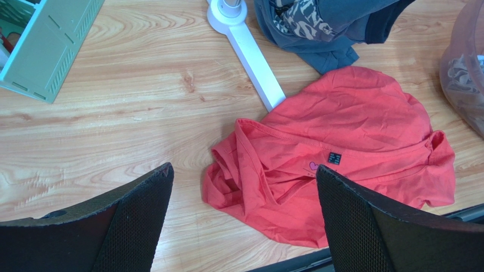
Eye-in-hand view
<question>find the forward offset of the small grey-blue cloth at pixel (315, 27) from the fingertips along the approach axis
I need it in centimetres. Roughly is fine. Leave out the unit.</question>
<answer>16</answer>
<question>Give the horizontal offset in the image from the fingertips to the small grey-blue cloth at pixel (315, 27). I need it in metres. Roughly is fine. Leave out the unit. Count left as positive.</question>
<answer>-0.07</answer>
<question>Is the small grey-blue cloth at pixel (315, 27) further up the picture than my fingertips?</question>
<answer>yes</answer>
